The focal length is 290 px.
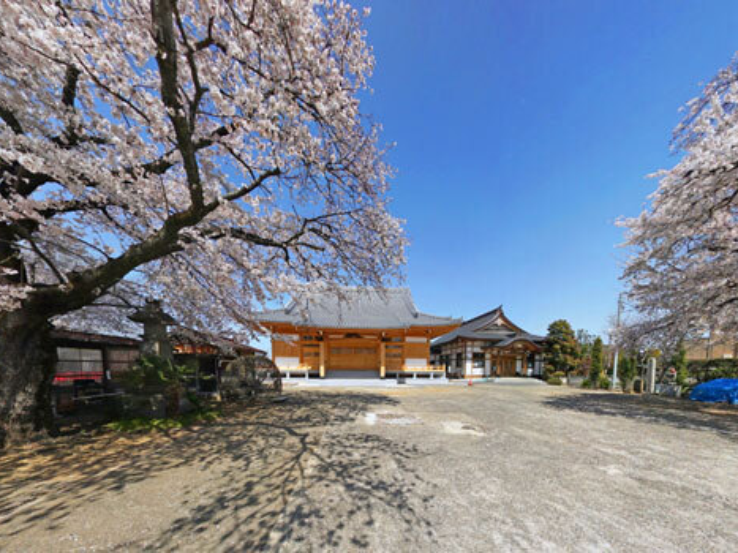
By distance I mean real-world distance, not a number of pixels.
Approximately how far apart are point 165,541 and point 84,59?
5.03m

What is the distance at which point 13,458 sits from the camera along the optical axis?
175 inches

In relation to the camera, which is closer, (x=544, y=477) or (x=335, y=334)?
(x=544, y=477)

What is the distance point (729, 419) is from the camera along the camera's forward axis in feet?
25.7

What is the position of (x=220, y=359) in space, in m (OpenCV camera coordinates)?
(-5.19, 2.94, 10.39)

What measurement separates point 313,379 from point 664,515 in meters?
16.1

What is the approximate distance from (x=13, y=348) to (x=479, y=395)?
13546 millimetres

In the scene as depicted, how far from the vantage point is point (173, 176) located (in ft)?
20.9

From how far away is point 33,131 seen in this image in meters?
4.32

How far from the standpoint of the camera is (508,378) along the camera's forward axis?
2152 cm

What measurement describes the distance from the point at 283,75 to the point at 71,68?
2.87 meters

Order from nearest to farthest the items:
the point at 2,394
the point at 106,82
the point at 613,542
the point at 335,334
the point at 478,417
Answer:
the point at 613,542 < the point at 106,82 < the point at 2,394 < the point at 478,417 < the point at 335,334

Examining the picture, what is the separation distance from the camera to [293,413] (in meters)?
7.94

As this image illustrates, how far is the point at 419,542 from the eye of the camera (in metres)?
2.58

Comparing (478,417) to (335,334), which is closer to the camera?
(478,417)

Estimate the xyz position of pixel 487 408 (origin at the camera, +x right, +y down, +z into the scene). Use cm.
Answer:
(387, 426, 911)

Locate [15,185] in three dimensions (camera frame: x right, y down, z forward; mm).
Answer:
(-4933, -1270, 4241)

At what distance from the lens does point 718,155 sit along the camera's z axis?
6149 mm

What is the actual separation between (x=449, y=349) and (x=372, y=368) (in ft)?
26.0

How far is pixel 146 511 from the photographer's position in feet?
10.1

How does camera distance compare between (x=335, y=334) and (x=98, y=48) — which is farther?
(x=335, y=334)

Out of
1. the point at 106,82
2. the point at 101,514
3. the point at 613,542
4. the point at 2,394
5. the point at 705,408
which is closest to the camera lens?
the point at 613,542

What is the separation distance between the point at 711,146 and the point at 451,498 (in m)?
9.28
